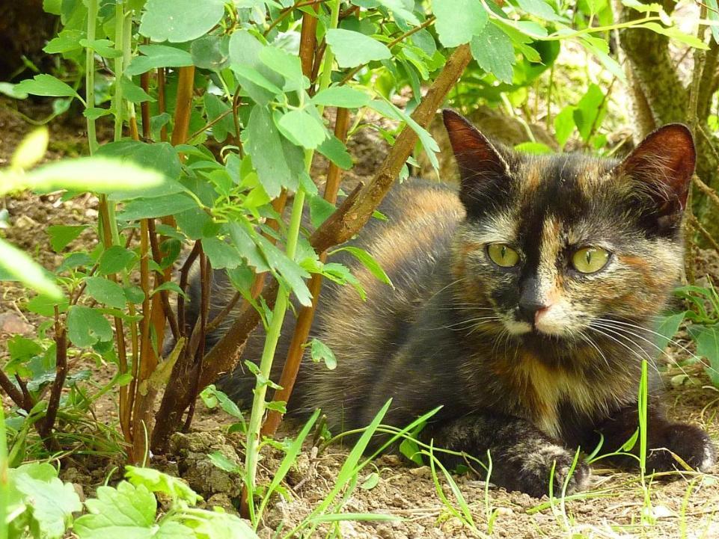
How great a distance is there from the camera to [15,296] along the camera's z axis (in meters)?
3.61

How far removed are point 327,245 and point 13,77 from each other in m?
3.14

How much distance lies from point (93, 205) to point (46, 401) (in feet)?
6.99

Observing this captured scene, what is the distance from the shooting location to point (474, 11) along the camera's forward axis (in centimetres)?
136

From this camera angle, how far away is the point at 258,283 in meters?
1.93

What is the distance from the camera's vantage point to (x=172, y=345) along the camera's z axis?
3.42 metres

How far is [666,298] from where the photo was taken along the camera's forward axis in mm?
2718

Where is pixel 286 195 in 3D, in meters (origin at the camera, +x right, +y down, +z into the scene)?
(-0.16, -0.16, 1.93)

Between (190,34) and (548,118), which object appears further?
(548,118)

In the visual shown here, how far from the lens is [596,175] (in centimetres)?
264

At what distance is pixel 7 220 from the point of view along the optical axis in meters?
3.88

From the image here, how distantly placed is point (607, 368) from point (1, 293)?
2.35 metres

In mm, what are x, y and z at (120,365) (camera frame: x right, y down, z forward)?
(-543, 218, 2042)

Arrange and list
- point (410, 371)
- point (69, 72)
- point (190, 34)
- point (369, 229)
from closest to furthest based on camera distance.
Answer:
point (190, 34)
point (410, 371)
point (369, 229)
point (69, 72)

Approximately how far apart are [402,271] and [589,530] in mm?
1470

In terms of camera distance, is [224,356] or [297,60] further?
[224,356]

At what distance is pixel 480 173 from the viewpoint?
2.75 m

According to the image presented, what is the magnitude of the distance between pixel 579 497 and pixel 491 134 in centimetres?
315

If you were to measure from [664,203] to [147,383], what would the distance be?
1584mm

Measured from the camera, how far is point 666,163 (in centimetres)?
252

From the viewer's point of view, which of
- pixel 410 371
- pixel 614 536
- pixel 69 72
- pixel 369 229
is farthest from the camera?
pixel 69 72

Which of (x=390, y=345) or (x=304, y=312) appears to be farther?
(x=390, y=345)

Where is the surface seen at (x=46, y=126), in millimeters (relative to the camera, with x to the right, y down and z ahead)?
(-1552, -711, 4477)
